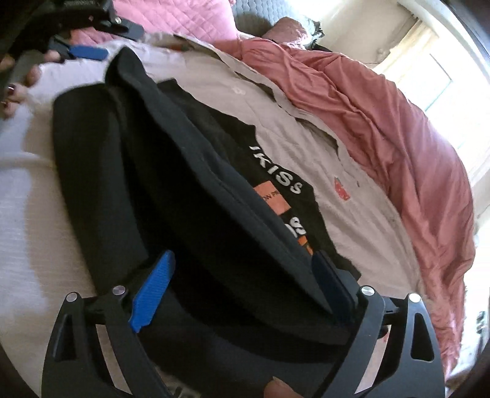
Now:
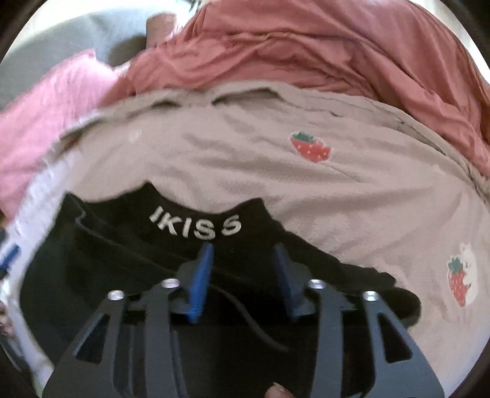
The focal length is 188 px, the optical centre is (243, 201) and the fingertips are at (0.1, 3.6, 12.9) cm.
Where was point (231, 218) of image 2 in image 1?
[299, 184]
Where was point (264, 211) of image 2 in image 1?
[312, 195]
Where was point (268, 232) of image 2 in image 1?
[311, 205]
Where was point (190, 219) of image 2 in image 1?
[277, 166]
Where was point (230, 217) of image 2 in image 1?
[299, 182]
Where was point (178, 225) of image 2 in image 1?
[267, 164]
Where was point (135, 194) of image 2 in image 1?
[243, 126]
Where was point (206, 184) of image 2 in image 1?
[283, 160]
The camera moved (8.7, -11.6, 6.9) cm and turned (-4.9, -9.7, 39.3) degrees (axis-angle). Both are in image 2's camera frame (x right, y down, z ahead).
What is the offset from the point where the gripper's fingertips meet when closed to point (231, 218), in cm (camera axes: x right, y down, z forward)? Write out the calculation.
Same point in image 1: (299, 184)
Lens distortion: small
Corrected for the turn = (299, 184) rotated by (4.9, 9.7, -39.3) degrees = (303, 122)
Shift in y = 122 - 218 = -96 px
Pixels from centre = 122 - 201 = -79 px
Depth = (focal length * move down - pixels from centre * move ahead) / shift = (188 * (-11.6) - (-79) * 6.9) / (-96) = (-2180.8 - (-545.1)) / (-96) = -1635.7 / (-96) = 17.0 cm
Right of the camera = (x - centre x) * depth / focal length = (231 - 243) * 17.0 / 188 = -1.1 cm
Down from the camera = (y - centre y) * depth / focal length = (218 - 201) * 17.0 / 188 = 1.5 cm
From the fingertips = (right, down, depth) - fingertips = (-1.1, 1.5, 17.0) - (0.1, 3.6, 12.9) = (-1.2, -2.1, 4.1) cm
Would the fingertips close on that exact spot? no
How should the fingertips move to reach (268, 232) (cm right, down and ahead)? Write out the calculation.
Same point in image 1: (311, 205)
Lens distortion: small
Corrected for the turn = (311, 205) rotated by (4.9, 9.7, -39.3) degrees = (328, 131)
Shift in y = 131 - 232 = -101 px
Pixels from centre = 131 - 201 = -70 px
Depth = (focal length * move down - pixels from centre * move ahead) / shift = (188 * (-11.6) - (-70) * 6.9) / (-101) = (-2180.8 - (-483)) / (-101) = -1697.8 / (-101) = 16.8 cm
Right of the camera = (x - centre x) * depth / focal length = (268 - 243) * 16.8 / 188 = 2.2 cm
Down from the camera = (y - centre y) * depth / focal length = (232 - 201) * 16.8 / 188 = 2.8 cm
From the fingertips = (right, down, depth) - fingertips = (2.2, 2.8, 16.8) - (0.1, 3.6, 12.9) = (2.1, -0.8, 3.9) cm
Would the fingertips close on that exact spot? no
